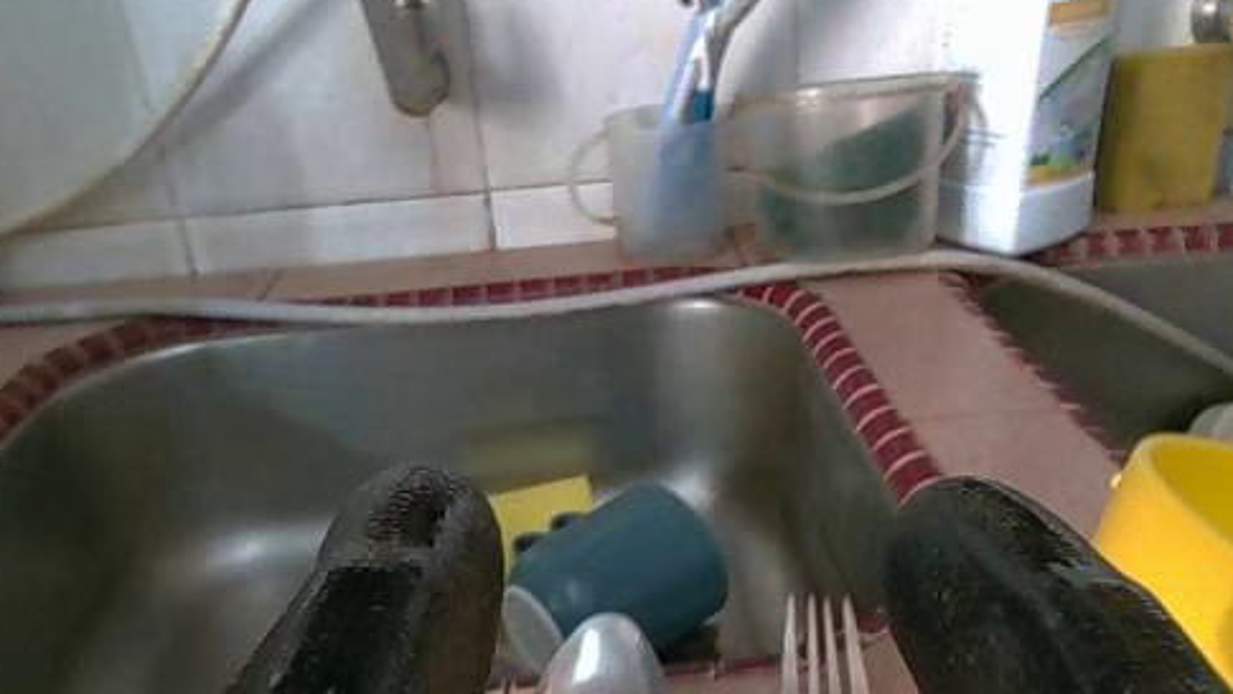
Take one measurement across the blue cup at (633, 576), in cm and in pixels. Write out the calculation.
True span ≈ 11.6 cm
Opposite edges: (510, 643), (711, 534)
Span in pixels = √((711 − 510)² + (643 − 534)²) = 229 px
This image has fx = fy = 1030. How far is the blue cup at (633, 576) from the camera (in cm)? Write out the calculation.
Distance from the camera = focal length × true span / span in pixels = 1030 × 11.6 / 229 = 52.2 cm
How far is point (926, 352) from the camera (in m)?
0.468
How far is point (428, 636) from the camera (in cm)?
7.2
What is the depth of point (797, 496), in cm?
53.9
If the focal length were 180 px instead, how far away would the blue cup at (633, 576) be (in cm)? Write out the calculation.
Distance from the camera = focal length × true span / span in pixels = 180 × 11.6 / 229 = 9.1 cm
